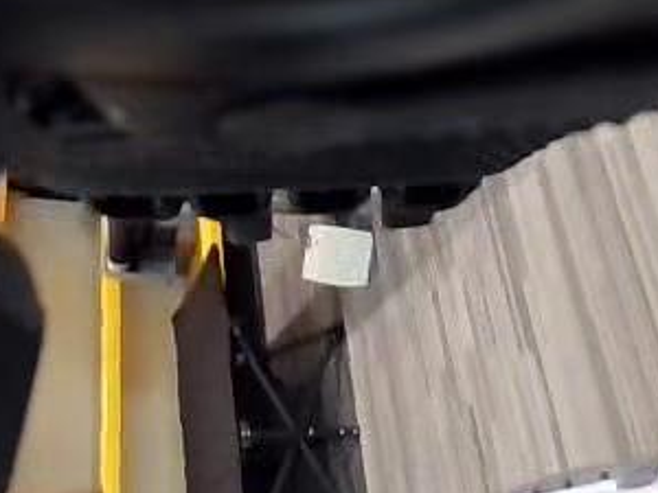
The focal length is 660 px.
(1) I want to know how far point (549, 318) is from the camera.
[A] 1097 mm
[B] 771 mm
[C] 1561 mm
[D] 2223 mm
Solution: A
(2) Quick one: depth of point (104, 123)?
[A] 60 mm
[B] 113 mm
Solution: A
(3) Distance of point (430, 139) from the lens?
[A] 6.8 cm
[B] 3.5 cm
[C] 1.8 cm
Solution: A
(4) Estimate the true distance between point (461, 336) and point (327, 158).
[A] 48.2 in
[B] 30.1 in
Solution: A
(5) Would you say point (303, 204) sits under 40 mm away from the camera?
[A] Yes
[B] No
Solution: B
